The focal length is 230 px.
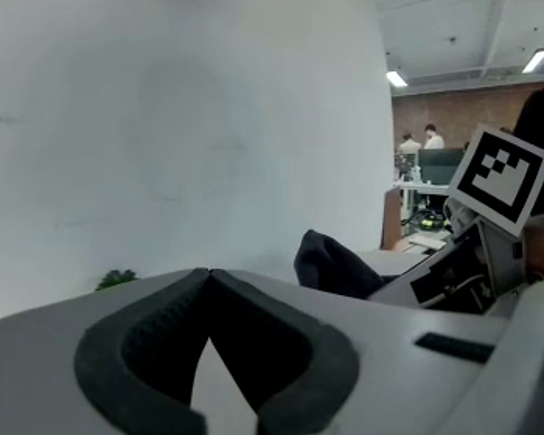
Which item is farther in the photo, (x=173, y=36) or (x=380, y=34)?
(x=380, y=34)

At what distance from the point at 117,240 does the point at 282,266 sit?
1.492 ft

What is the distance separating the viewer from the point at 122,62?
0.248 meters

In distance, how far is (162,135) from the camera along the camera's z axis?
334mm

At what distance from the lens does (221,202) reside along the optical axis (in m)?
0.464

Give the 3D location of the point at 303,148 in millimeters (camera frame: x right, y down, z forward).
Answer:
(96, -193, 664)

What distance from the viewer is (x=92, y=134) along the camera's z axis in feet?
0.813

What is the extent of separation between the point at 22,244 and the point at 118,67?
0.298 metres

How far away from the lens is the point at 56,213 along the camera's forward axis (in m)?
0.237

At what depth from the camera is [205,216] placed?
1.444ft

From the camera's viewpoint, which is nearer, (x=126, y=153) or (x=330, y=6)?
(x=126, y=153)

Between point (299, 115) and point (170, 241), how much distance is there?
1.564 feet

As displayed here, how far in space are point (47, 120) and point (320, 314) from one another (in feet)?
1.166

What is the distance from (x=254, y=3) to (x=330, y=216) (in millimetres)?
708

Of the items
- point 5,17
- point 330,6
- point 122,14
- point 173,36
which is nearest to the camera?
point 5,17

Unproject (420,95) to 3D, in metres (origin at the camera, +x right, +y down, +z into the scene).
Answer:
(3.201, -2.255, 4.279)

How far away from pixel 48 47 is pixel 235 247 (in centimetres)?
50.2

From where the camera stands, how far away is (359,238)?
116.6 centimetres

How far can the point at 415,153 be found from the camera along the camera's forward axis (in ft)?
10.297

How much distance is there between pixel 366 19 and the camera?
1.088 m

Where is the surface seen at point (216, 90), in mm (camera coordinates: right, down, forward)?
(-98, -242, 397)

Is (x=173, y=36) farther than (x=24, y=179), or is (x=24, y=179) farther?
(x=173, y=36)

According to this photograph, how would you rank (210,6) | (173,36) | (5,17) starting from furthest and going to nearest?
(210,6) > (173,36) > (5,17)
